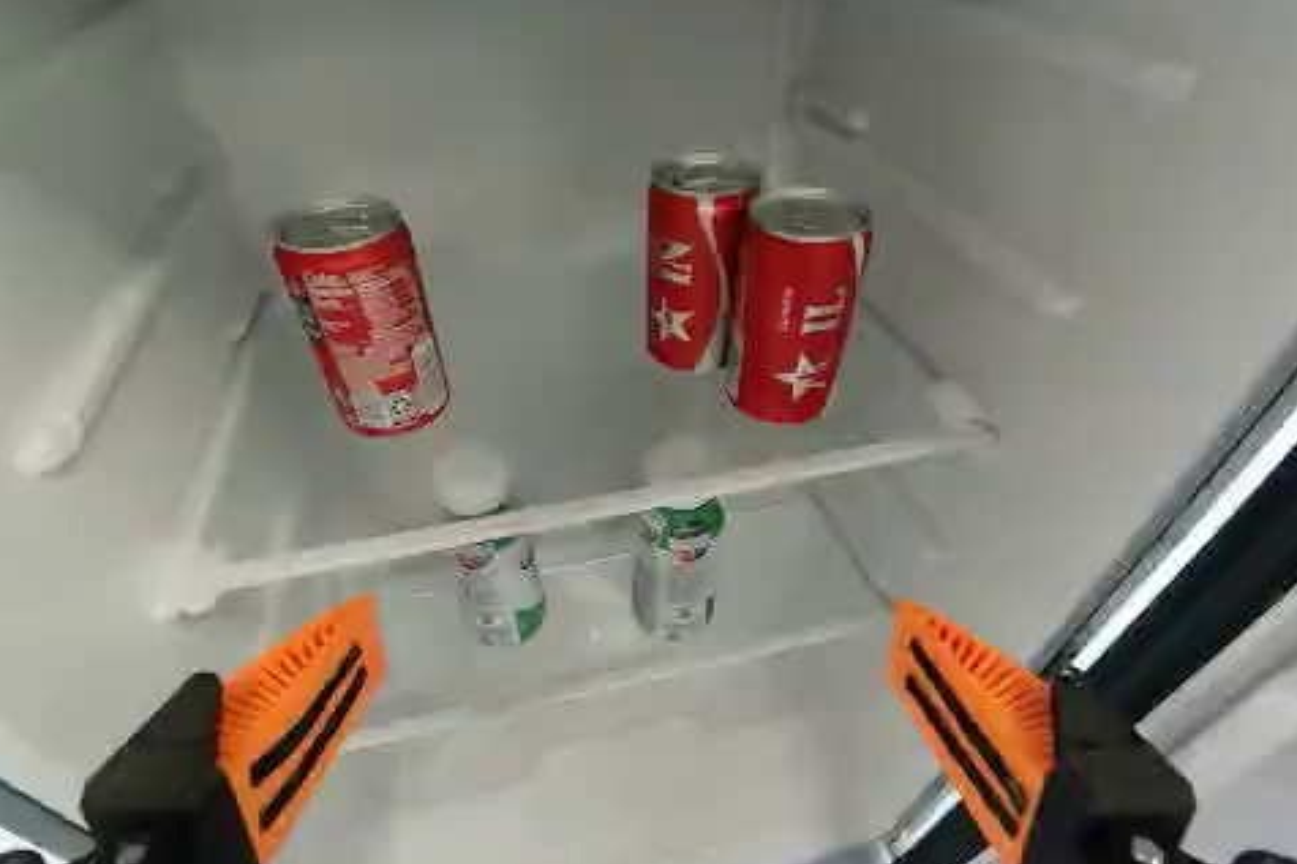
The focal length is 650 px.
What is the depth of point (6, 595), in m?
0.194
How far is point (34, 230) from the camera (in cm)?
23.2
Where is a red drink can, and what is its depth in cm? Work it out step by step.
Location: (701, 192)
Edges: (674, 366), (709, 153)
Size in the image = √((709 - 674)² + (366 - 153)²) = 216 px
True size ≈ 10.9 cm
Distance from the camera = focal length · true size / size in the image = 650 · 10.9 / 216 = 32.8 cm
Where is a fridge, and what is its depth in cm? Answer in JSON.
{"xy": [1132, 61], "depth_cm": 22.9}
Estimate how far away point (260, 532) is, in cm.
36.3
